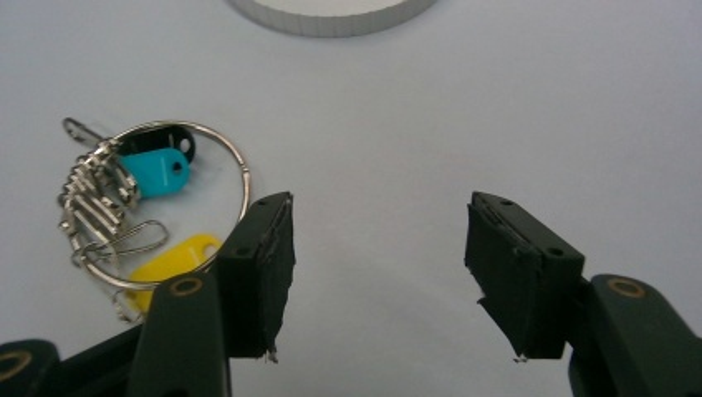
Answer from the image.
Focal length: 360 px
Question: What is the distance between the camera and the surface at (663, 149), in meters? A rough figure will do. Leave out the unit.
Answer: 0.18

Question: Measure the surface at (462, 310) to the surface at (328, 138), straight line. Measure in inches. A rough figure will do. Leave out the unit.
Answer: 4

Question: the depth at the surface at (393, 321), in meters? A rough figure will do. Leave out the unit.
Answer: 0.16

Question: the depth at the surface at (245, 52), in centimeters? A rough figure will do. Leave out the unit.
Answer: 21

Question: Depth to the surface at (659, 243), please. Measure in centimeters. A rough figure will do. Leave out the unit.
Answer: 17

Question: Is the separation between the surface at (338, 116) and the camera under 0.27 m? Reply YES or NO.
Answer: YES.

